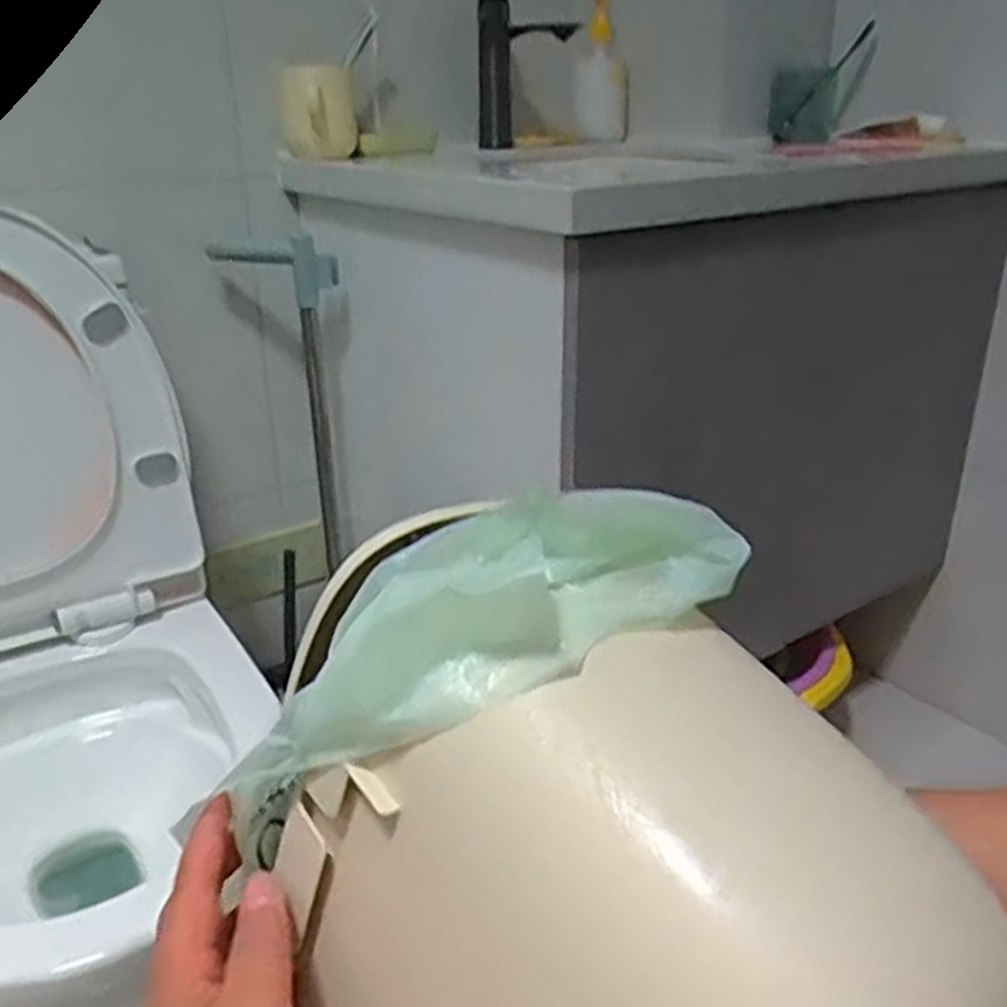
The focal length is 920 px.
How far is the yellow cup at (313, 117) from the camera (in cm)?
105.7
